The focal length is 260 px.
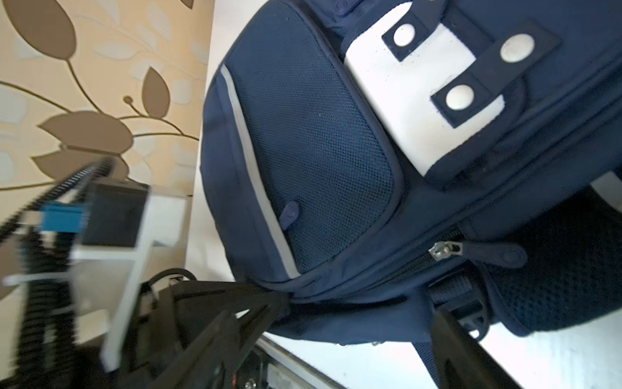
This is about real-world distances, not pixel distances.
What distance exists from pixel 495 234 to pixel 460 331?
0.089m

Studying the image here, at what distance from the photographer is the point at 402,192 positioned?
154 millimetres

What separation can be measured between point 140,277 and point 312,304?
122 mm

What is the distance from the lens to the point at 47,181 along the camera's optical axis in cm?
51.3

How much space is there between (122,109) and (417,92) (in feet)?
2.124

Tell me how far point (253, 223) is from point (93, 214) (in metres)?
0.110

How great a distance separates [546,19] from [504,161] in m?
0.066

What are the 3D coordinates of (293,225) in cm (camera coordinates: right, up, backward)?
(-1.3, -2.3, -21.3)

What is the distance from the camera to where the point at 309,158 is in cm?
20.6

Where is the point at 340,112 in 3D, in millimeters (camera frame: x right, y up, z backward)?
(22, 57, -185)

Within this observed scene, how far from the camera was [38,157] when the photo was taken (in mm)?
504

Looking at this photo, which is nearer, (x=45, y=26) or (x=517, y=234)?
(x=517, y=234)

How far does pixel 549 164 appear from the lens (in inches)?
4.66

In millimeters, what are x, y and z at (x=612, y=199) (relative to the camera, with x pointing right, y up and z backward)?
(153, -3, -118)

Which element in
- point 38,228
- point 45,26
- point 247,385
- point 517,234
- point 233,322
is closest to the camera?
point 233,322

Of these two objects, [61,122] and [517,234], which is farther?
[61,122]

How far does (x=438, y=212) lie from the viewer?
146 millimetres

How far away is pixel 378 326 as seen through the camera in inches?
7.22

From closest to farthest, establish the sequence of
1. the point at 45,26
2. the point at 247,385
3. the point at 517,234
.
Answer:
the point at 517,234, the point at 247,385, the point at 45,26

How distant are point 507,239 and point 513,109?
6.7 cm

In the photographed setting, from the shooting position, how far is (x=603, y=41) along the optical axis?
9.6 centimetres

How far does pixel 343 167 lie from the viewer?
0.181 m

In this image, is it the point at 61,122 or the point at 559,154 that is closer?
the point at 559,154
